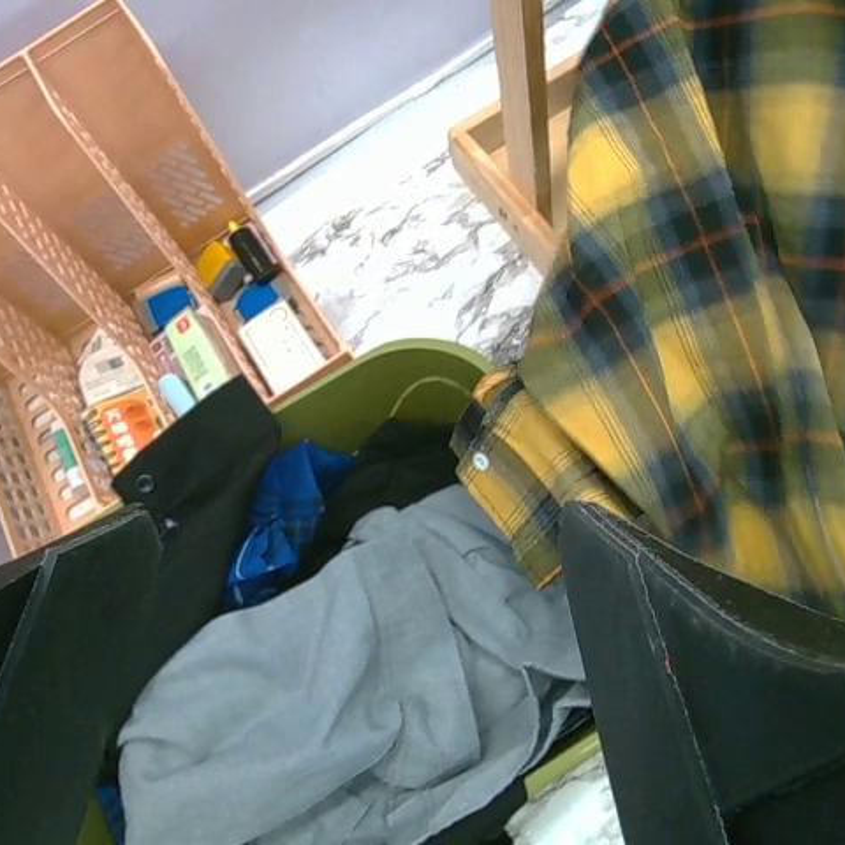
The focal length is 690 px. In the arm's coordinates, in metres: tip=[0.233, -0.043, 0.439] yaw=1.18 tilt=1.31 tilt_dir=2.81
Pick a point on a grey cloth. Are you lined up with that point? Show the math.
Grey cloth: pixel (347, 687)
Spot straight below the gripper: (482, 669)
Error right in the image ~ -0.070 m
Error up in the image ~ -0.014 m
Image right, in the arm's axes = (cos(yaw), sin(yaw)) = (cos(1.18), sin(1.18)) = (0.381, 0.925)
Image up, in the arm's axes = (-sin(yaw), cos(yaw)) = (-0.925, 0.381)
Move = error right * image right + error up * image up = -0.070 * (0.381, 0.925) + (-0.014) * (-0.925, 0.381) = (-0.014, -0.070) m
Target = tip + move = (0.233, -0.043) + (-0.014, -0.070) = (0.219, -0.113) m
Distance to move = sqrt((-0.014)**2 + (-0.070)**2) = 0.071 m
Lined up (within 0.02 m)? 0.071 >= 0.02, so no
